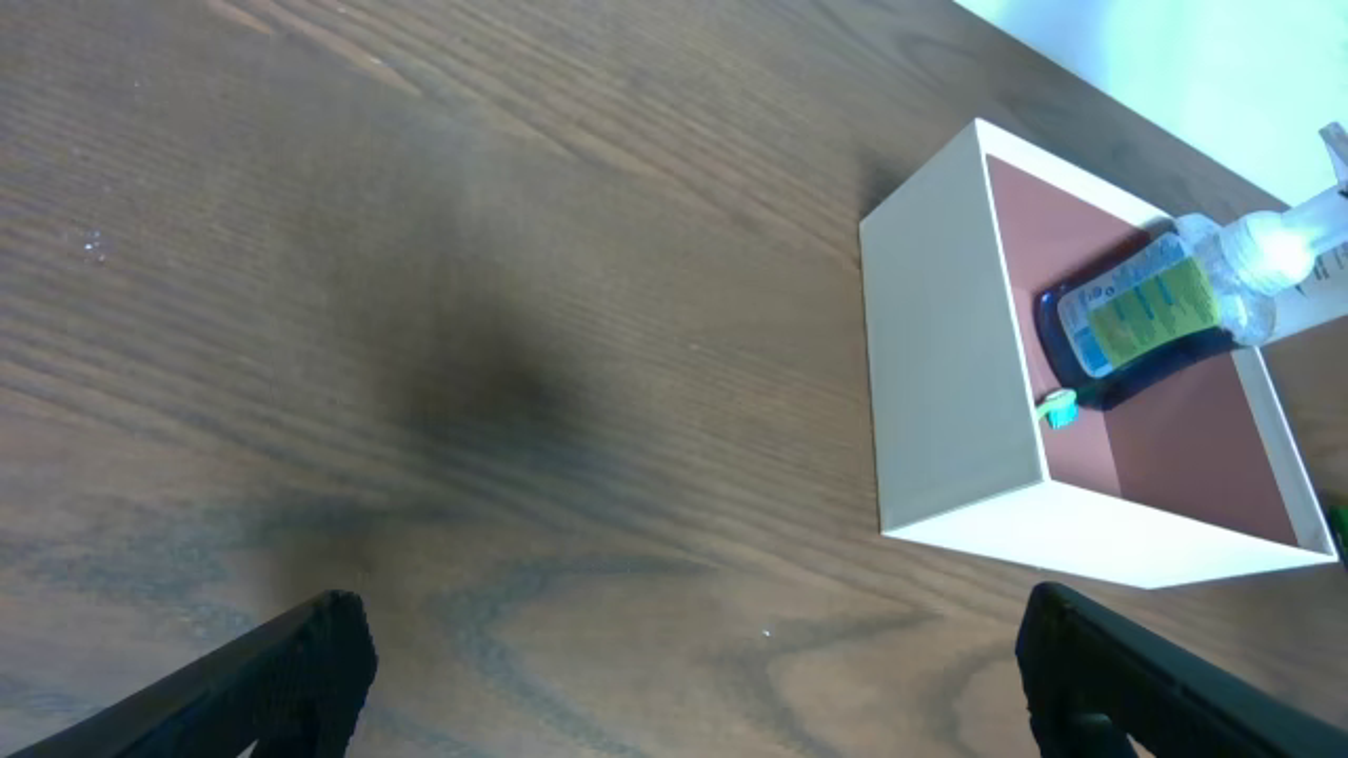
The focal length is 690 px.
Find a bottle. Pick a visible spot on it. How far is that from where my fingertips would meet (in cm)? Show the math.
Where the fingertips would meet: pixel (672, 621), depth ≈ 9.5 cm
Bottle: pixel (1201, 295), depth ≈ 34.9 cm
Forward = object depth − fingertip depth = 34.9 − 9.5 = 25.4 cm
Right of the fingertips ≈ 27.0 cm
Down from the fingertips ≈ -7.7 cm
Straight-line distance = √(forward² + right² + down²) = √(25.4² + 27.0² + (-7.7)²) = 37.9 cm
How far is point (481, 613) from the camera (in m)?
0.235
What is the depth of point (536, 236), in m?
0.305
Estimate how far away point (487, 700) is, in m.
0.225
